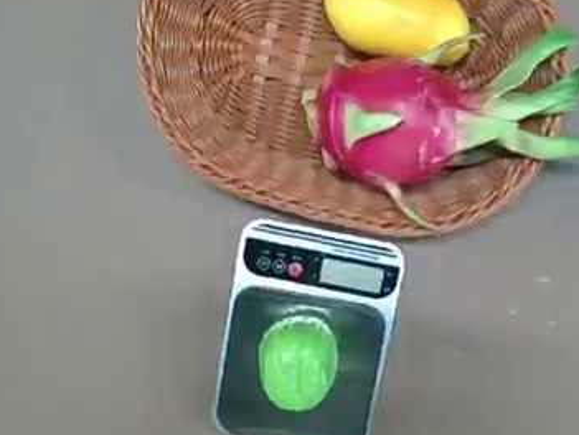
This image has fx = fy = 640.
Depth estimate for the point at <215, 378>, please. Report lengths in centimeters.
about 60.3 centimetres
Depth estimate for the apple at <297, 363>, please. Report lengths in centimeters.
about 49.8 centimetres
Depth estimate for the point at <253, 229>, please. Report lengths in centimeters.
about 57.6 centimetres
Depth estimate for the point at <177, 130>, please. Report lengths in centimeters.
about 53.3 centimetres
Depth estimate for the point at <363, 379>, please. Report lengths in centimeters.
about 56.5 centimetres
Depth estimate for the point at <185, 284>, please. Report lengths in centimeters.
about 60.1 centimetres
